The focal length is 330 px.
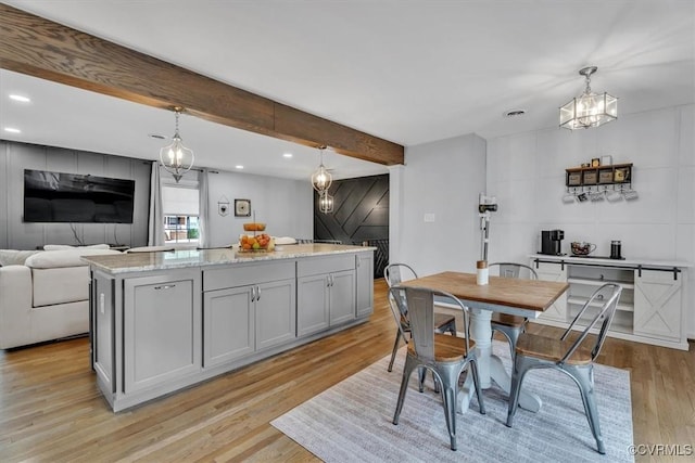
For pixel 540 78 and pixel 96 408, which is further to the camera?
pixel 540 78

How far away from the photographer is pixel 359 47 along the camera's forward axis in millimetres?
2373

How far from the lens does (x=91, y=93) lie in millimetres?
3088

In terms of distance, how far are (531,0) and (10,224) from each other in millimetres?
7243

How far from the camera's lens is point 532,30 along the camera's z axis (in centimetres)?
217

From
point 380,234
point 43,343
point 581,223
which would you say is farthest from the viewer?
point 380,234

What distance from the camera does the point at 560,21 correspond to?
81.0 inches

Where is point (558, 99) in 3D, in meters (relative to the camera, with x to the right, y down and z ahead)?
(2.15, -1.35, 3.31)

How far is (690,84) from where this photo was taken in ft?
9.75

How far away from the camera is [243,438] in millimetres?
1933

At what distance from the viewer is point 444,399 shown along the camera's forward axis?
6.10ft

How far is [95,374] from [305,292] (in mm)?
1901

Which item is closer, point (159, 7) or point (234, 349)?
point (159, 7)

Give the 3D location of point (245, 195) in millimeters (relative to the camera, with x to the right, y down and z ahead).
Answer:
(-2513, -887, 8070)

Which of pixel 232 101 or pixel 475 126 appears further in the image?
pixel 475 126

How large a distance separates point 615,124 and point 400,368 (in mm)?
3859

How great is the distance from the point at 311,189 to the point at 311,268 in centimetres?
630

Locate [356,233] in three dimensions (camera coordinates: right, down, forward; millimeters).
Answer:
(237, 56, 8367)

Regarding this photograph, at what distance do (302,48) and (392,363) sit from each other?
260cm

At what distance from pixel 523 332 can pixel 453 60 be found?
86.0 inches

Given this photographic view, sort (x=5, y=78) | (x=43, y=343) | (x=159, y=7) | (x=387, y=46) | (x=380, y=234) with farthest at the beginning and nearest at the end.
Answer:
(x=380, y=234) > (x=43, y=343) > (x=5, y=78) > (x=387, y=46) > (x=159, y=7)

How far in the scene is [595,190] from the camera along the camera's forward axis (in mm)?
4027

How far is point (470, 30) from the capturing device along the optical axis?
7.14 ft
